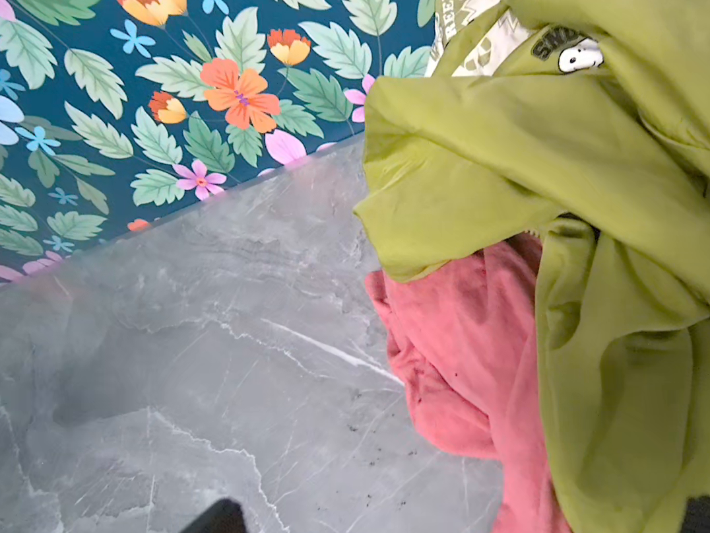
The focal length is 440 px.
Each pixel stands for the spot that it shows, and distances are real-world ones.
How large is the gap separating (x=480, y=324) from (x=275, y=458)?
7.57 inches

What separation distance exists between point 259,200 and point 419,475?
34.5 centimetres

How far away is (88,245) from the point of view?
2.393ft

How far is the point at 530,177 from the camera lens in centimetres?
18.2

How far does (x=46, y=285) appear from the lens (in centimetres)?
69.9

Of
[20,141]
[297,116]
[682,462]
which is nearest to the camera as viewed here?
[682,462]

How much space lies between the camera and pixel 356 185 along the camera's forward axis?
44.4cm

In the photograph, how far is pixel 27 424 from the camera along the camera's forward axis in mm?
548

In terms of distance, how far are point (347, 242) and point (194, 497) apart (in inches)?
8.58

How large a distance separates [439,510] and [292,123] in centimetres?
40.5

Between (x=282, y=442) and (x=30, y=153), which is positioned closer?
(x=282, y=442)

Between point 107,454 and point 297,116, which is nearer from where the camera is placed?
point 107,454

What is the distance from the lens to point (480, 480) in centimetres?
24.9

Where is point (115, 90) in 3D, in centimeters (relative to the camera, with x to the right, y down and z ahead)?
(-23.2, -16.8, 52.1)

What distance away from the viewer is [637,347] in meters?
0.15

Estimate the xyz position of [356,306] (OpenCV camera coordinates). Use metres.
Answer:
(0.006, 0.031, 0.369)

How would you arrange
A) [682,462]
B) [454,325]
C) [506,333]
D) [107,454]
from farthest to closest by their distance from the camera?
[107,454] → [454,325] → [506,333] → [682,462]

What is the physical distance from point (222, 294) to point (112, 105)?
0.745 ft

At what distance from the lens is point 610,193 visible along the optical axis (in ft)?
0.53

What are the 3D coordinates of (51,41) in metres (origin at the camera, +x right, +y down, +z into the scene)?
(-0.269, -0.194, 0.489)

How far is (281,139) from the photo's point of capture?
541 millimetres

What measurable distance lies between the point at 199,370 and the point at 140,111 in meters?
0.27

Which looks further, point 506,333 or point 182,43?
point 182,43
